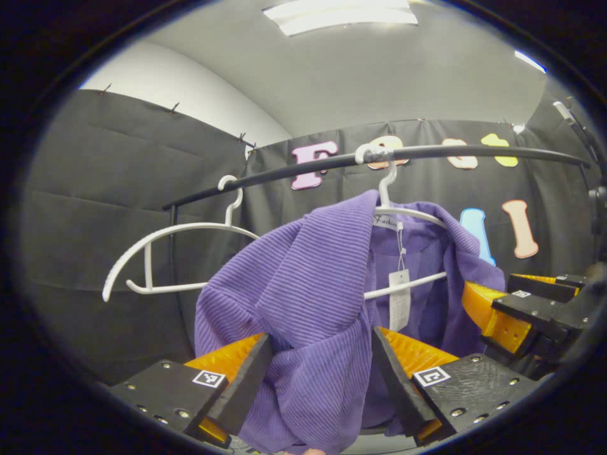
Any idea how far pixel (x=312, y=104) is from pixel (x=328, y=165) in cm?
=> Around 249.3 cm.
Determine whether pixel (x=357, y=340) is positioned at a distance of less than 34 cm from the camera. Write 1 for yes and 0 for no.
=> 1
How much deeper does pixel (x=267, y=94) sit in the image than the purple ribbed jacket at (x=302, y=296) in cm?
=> by 177.4 cm
